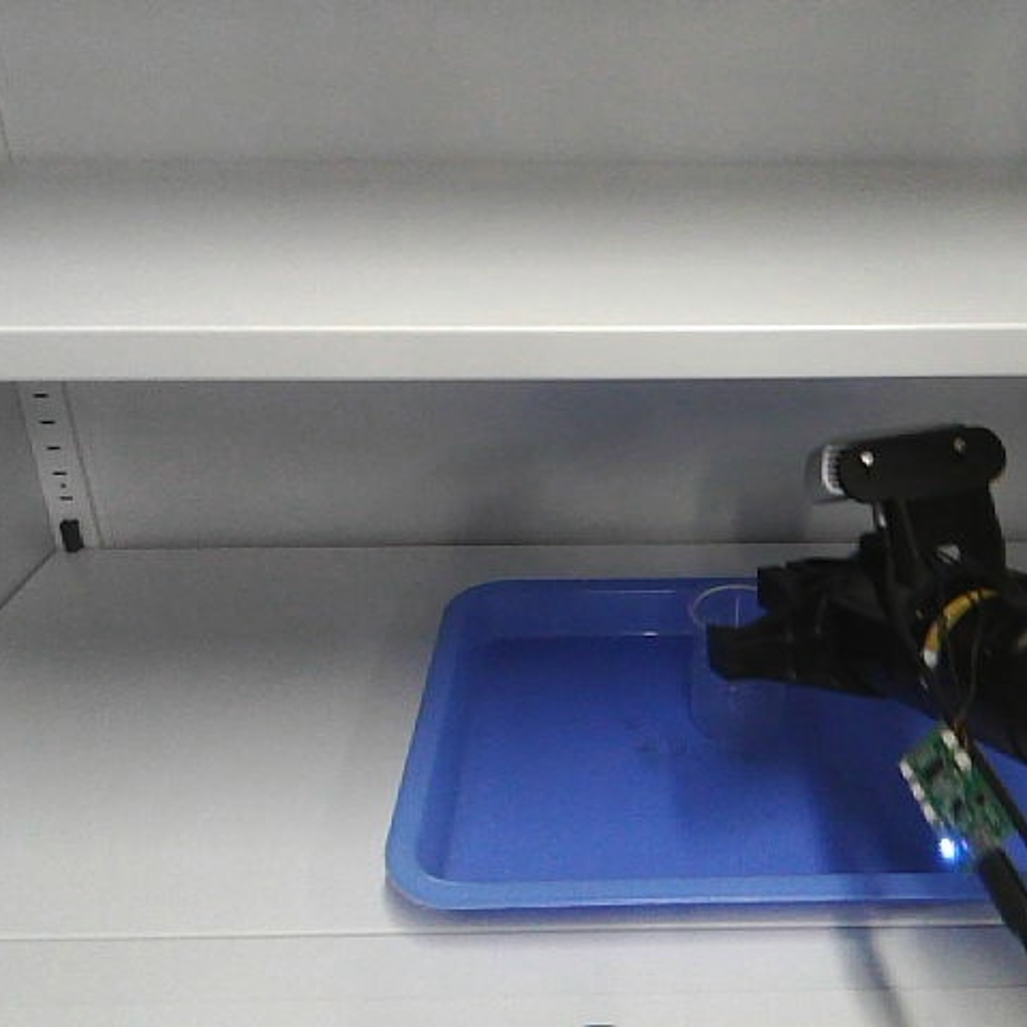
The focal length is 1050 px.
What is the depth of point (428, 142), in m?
0.683
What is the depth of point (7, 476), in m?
0.713
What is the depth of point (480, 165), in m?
0.686
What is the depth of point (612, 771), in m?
0.567
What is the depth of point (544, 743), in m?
0.586
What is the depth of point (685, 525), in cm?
81.0
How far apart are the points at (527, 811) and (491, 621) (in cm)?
16.1
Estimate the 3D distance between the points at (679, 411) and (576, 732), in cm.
27.2
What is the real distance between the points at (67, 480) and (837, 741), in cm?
57.9
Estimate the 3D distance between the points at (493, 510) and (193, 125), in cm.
32.6
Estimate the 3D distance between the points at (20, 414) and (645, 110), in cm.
47.5
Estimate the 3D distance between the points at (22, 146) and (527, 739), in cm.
49.4
